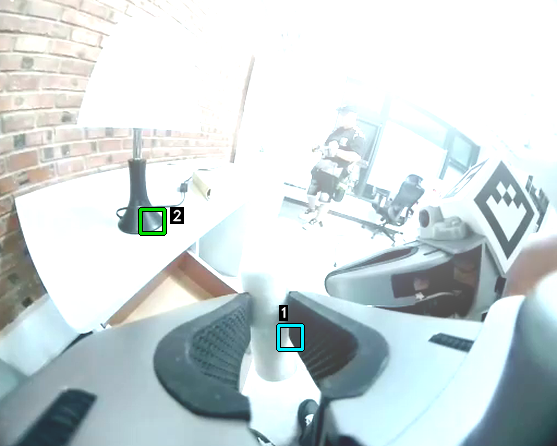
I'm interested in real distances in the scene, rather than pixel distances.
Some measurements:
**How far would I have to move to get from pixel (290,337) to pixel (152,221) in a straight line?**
It comes to 1.1 feet.

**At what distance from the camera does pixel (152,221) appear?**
The camera is 0.9 feet from pixel (152,221).

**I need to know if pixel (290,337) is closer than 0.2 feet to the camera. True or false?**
False.

